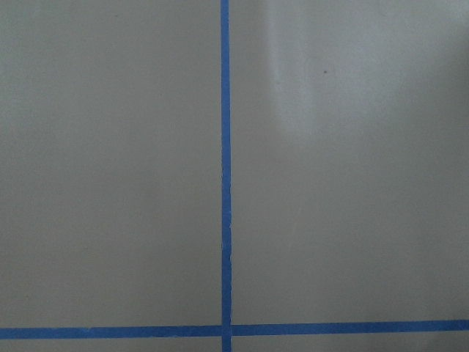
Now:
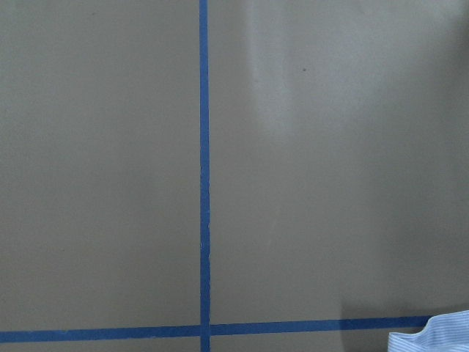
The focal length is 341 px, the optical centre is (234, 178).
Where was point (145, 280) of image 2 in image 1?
[167, 279]
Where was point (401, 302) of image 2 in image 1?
[424, 305]
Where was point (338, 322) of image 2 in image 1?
[361, 325]
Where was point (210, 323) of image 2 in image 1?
[232, 323]
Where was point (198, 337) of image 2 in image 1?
[220, 337]
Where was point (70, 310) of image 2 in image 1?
[93, 308]
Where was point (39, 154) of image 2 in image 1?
[64, 153]
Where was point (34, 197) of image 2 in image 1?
[58, 196]
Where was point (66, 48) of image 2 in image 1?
[90, 49]
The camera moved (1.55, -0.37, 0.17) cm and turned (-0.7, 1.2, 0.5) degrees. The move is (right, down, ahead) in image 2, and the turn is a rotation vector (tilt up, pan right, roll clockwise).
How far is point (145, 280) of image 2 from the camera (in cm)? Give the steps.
In image 1: (167, 279)
Lens distortion: small
With the camera's turn undone = (167, 279) rotated by (0.7, -1.2, -0.5) degrees = (161, 276)
Shift in x = 161 − 145 = 16 px
Pixels from centre = 161 − 234 = -73 px
Depth = (focal length × move right − pixels from centre × move ahead) ÷ shift = (341 × 1.55 − (-73) × 0.17) ÷ 16 = (528.55 − (-12.41)) ÷ 16 = 540.96 ÷ 16 = 33.8 cm
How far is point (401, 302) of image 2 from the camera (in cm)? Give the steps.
In image 1: (424, 305)
Lens distortion: small
With the camera's turn undone = (424, 305) rotated by (0.7, -1.2, -0.5) degrees = (415, 297)
Shift in x = 415 − 401 = 14 px
Pixels from centre = 415 − 234 = 181 px
Depth = (focal length × move right − pixels from centre × move ahead) ÷ shift = (341 × 1.55 − 181 × 0.17) ÷ 14 = (528.55 − 30.77) ÷ 14 = 497.78 ÷ 14 = 35.6 cm
